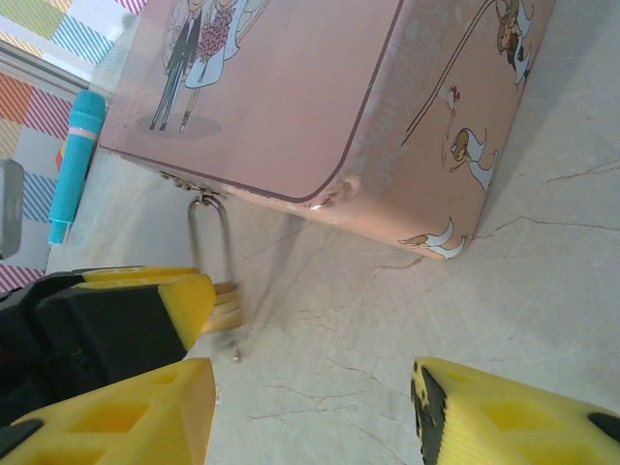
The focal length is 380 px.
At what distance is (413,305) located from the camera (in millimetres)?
169

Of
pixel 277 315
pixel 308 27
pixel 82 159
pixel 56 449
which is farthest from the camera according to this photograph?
pixel 82 159

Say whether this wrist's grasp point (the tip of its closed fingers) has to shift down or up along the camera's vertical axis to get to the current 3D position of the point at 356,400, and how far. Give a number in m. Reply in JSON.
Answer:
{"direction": "down", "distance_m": 0.043}

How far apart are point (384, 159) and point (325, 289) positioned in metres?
0.112

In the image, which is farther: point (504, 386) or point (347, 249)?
point (347, 249)

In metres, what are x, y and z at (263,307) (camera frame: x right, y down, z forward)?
(-0.026, 0.046, 0.236)

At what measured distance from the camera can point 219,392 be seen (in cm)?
24.6

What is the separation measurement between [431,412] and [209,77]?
0.154 metres

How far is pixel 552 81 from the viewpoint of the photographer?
0.493 ft

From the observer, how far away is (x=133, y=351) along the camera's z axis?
0.533 feet

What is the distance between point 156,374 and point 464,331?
11.8cm

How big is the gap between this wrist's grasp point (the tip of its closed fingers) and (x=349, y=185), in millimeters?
50

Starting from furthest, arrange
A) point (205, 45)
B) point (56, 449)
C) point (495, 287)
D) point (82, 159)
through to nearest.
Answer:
point (82, 159)
point (205, 45)
point (495, 287)
point (56, 449)

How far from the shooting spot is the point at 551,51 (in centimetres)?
15.3

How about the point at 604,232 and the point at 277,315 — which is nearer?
the point at 604,232

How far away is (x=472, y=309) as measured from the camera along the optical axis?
0.496ft

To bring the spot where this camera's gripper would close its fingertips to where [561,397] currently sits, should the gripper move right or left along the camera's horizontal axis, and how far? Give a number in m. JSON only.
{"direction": "right", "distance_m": 0.046}

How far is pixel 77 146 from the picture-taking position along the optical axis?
0.561 m

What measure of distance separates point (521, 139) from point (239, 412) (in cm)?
20.8

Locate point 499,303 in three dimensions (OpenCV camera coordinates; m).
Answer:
(0.074, 0.027, 0.145)

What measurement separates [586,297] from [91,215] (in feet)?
1.828

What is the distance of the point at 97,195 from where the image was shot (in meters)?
0.522

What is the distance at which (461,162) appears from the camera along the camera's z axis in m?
0.134

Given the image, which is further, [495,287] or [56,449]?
[495,287]

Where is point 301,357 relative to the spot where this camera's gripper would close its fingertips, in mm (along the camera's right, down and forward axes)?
(-4, 32, 113)

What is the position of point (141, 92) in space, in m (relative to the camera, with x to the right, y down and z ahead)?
(-0.100, -0.086, 0.230)

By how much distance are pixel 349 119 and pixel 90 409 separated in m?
0.088
